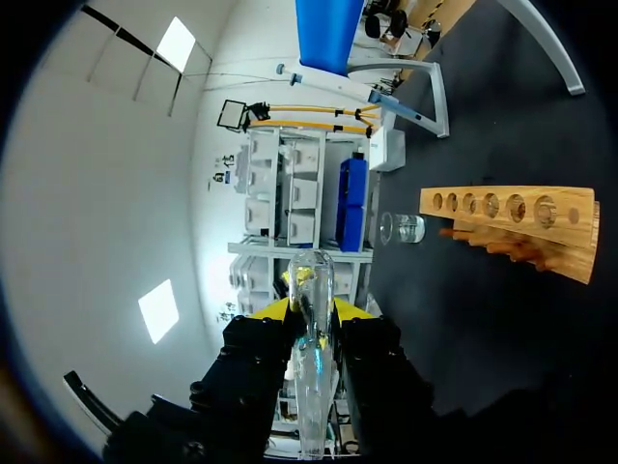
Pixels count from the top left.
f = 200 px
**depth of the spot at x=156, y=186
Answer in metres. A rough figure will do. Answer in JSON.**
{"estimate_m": 1.7}

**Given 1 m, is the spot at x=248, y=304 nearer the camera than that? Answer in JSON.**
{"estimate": false}

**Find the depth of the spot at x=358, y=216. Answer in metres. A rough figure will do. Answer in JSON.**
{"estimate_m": 1.8}

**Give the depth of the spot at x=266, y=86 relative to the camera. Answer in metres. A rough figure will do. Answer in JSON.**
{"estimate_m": 2.1}

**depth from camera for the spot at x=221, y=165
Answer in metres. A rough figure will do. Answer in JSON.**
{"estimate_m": 2.3}

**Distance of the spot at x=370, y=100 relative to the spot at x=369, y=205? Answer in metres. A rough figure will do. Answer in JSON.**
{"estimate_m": 2.0}

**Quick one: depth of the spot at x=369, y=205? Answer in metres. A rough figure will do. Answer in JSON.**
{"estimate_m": 2.1}

